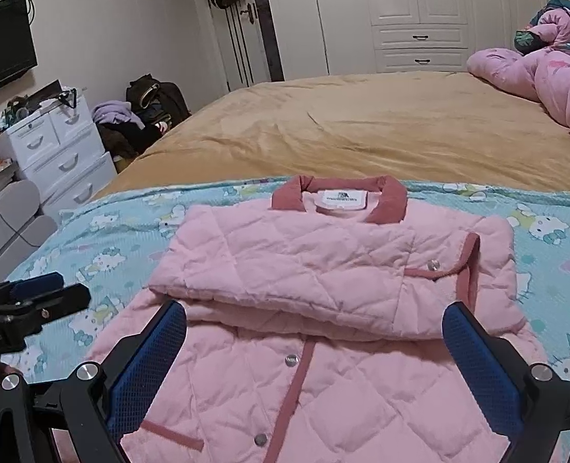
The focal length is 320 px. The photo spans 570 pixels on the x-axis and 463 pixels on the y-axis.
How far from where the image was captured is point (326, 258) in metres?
0.365

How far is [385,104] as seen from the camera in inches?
40.35

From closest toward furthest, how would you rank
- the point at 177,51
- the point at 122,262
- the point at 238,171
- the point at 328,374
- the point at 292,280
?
the point at 328,374
the point at 292,280
the point at 122,262
the point at 238,171
the point at 177,51

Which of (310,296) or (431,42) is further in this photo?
(431,42)

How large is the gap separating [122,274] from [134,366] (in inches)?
20.62

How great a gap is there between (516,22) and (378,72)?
1.303 m

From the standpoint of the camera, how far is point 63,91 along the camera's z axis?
1258mm

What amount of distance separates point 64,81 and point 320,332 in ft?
7.004

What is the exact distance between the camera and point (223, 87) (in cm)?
323.0

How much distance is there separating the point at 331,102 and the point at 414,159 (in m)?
0.617

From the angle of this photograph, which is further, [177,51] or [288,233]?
[177,51]

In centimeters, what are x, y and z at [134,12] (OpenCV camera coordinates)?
(-129.1, -175.5, 192.5)

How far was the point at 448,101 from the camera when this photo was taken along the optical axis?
3.180ft

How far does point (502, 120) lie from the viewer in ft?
2.548

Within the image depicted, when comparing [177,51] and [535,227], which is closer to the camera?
[535,227]

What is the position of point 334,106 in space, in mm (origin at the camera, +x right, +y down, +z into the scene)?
(177, -460, 1095)

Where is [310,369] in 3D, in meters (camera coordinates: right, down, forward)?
(0.024, 0.143, 0.306)

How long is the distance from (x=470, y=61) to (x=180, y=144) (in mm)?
1426

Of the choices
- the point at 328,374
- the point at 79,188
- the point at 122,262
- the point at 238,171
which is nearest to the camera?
the point at 328,374

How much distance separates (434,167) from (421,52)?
2061mm

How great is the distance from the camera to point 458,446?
19.3 cm

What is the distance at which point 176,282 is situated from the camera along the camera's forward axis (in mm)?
395

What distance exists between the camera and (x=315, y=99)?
121.3 centimetres
